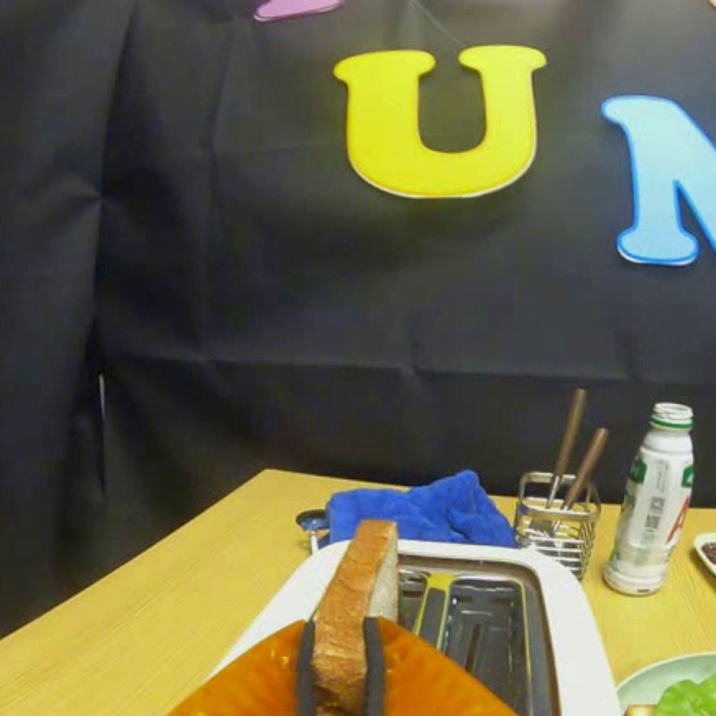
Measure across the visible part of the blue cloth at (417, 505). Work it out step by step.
Actual size ~ 16.5 cm
Edge pixels: (327, 503), (496, 508)
Apparent size = sqrt((496 - 327)**2 + (508 - 503)**2) = 169 px
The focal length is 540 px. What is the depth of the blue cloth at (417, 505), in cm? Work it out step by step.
Depth = focal length * actual size / apparent size = 540 * 16.5 / 169 = 52.7 cm
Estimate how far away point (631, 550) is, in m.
0.437
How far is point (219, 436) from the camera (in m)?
0.872
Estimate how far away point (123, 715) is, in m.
0.289
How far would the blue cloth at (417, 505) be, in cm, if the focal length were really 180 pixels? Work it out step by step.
Depth = focal length * actual size / apparent size = 180 * 16.5 / 169 = 17.6 cm
